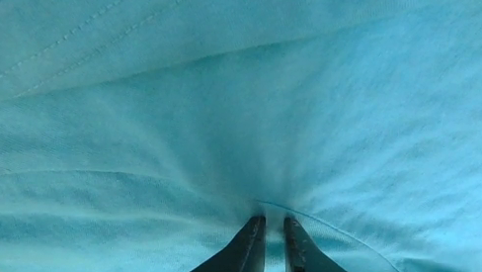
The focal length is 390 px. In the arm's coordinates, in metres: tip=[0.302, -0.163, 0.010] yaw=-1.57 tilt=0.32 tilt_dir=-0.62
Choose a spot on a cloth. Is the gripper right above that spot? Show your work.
Cloth: at (161, 91)
Spot straight below the gripper: (270, 226)
Offset right in the image ≈ -0.033 m
Offset up in the image ≈ 0.058 m
Image right, in the arm's axes = (cos(yaw), sin(yaw)) = (cos(-1.57), sin(-1.57)) = (0.001, -1.000)
Image up, in the arm's axes = (-sin(yaw), cos(yaw)) = (1.000, 0.001)
Move = offset right × image right + offset up × image up = -0.033 × (0.001, -1.000) + 0.058 × (1.000, 0.001) = (0.058, 0.033) m
New position = tip + move = (0.302, -0.163) + (0.058, 0.033) = (0.360, -0.130) m
Distance to move = √(0.058² + 0.033²) = 0.067 m
Lined up (within 0.02 m)? 0.067 ≥ 0.02, so no
